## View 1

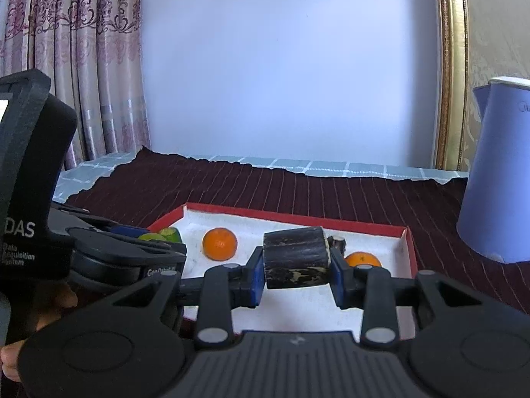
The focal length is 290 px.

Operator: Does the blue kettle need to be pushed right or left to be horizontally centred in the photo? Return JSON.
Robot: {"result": "left"}
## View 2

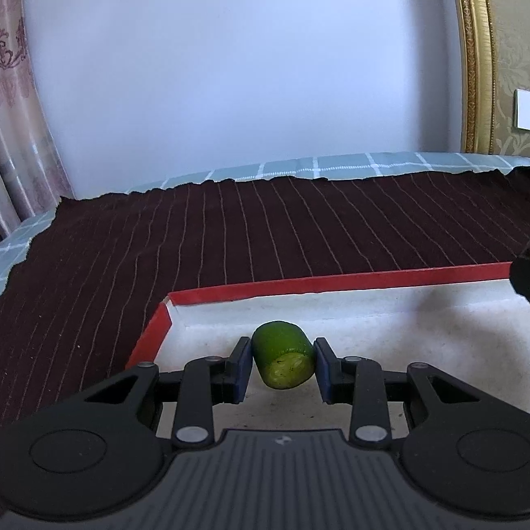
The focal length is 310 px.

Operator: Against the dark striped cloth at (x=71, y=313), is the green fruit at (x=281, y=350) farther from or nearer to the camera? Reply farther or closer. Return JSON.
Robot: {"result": "closer"}
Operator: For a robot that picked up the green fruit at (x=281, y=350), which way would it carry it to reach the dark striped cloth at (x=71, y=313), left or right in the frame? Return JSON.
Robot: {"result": "left"}
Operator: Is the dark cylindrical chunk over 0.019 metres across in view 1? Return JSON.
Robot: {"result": true}
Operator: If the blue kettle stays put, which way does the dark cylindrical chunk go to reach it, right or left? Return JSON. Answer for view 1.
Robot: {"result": "right"}
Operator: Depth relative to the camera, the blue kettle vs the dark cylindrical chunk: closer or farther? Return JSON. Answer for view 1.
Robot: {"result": "farther"}
